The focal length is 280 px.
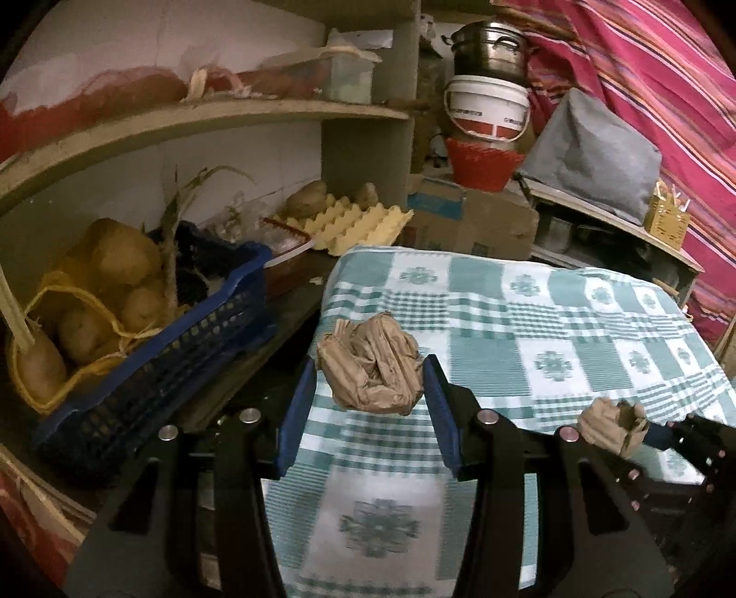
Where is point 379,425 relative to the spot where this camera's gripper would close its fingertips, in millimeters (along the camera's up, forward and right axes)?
(-65, 68, 9)

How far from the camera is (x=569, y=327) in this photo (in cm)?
29.4

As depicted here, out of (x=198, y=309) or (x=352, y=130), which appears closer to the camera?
(x=198, y=309)

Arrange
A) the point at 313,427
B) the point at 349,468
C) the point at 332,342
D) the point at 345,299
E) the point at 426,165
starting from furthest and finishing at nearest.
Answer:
the point at 426,165
the point at 345,299
the point at 313,427
the point at 349,468
the point at 332,342

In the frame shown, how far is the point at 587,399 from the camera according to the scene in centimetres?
20.4

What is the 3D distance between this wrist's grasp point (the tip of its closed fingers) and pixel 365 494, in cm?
9.9

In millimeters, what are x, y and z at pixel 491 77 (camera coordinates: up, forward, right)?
(701, 658, 402)

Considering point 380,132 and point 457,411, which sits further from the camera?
point 380,132

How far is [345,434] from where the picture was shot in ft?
0.62

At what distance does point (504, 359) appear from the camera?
0.839ft

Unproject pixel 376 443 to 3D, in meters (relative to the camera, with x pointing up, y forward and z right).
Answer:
(-0.109, 0.185, 0.007)

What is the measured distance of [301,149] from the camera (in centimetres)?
67.2

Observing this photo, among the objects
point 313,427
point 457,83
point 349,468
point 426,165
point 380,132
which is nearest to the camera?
point 349,468

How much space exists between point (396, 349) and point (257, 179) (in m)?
0.59

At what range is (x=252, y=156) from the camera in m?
0.53

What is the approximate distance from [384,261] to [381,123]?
0.47m

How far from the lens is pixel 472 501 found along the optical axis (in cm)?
14.4

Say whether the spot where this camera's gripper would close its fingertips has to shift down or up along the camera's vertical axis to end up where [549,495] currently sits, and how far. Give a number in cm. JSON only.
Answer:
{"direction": "down", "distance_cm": 1.7}

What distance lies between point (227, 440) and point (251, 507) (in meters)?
0.02

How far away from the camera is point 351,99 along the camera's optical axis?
18.39 inches

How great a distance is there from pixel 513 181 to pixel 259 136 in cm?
83.0

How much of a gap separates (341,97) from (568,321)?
537 mm

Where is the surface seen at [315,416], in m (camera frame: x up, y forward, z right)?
(-0.095, 0.202, -0.040)

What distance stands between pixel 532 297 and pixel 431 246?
460 mm

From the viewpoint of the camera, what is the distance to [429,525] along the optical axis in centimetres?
13.3

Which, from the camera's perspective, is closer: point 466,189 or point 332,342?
point 332,342

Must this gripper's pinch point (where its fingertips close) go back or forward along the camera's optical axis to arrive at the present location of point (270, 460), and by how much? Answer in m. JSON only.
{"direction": "back", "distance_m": 0.071}
